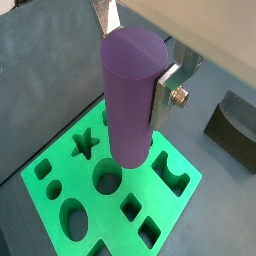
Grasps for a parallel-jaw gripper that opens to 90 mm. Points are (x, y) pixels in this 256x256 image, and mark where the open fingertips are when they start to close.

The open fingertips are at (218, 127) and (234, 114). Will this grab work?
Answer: Yes

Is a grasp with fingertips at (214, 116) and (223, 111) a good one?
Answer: Yes

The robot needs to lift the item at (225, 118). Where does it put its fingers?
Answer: [[222, 125], [230, 116]]

